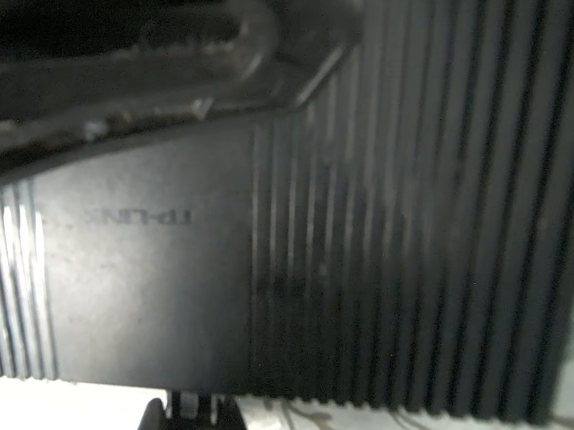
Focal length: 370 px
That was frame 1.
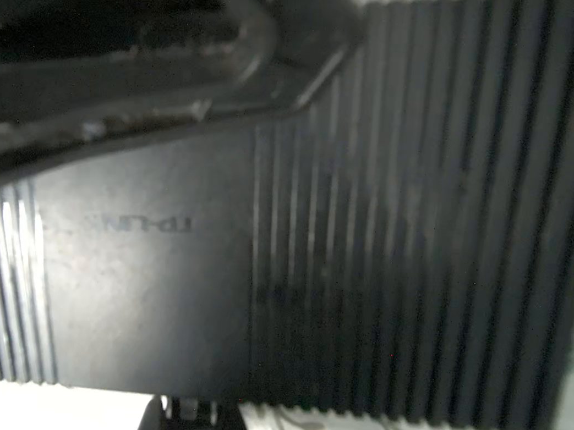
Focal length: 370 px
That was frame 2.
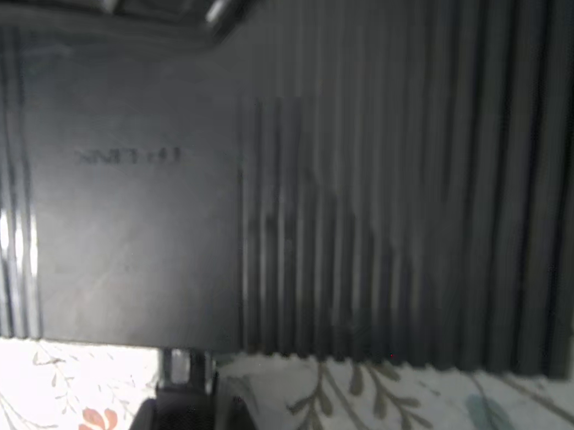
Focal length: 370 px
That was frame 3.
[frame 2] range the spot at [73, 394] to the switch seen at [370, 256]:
9.1 cm
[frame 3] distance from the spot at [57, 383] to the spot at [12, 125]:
7.0 cm
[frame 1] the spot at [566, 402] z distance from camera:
10.8 cm
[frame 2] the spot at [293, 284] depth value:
6.5 cm
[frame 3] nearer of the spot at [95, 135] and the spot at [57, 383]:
the spot at [95, 135]
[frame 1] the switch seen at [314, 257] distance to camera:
6.5 cm
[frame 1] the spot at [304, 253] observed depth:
6.6 cm
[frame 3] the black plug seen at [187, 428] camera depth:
7.8 cm
